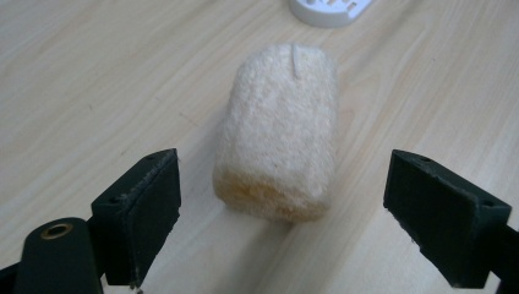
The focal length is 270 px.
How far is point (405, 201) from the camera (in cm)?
8.5
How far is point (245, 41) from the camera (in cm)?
23.1
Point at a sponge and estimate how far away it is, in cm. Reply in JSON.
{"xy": [278, 152], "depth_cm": 11.4}
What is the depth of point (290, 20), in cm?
24.0
